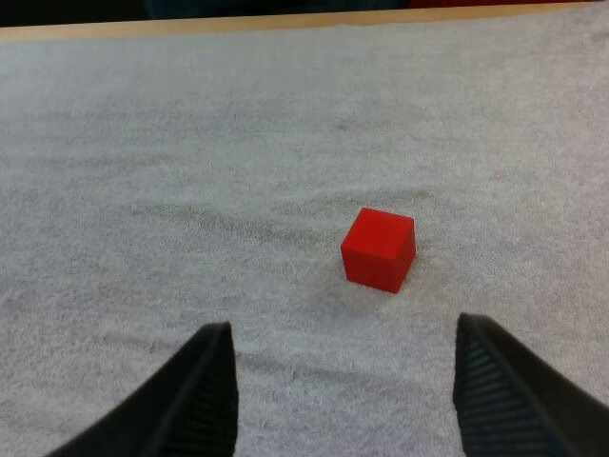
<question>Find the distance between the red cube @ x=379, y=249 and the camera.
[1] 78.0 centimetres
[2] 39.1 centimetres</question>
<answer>[2]</answer>
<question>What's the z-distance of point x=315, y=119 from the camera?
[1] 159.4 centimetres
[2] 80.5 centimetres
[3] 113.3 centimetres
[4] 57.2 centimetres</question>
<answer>[4]</answer>
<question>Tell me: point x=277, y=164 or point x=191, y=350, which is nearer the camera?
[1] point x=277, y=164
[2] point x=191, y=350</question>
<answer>[2]</answer>
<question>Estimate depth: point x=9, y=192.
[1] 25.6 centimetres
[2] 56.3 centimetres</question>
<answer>[2]</answer>
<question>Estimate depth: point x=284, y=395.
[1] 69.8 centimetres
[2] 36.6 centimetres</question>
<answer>[2]</answer>
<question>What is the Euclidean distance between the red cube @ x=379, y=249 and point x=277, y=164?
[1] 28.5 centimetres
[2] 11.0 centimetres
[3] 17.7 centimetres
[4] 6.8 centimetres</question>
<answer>[3]</answer>
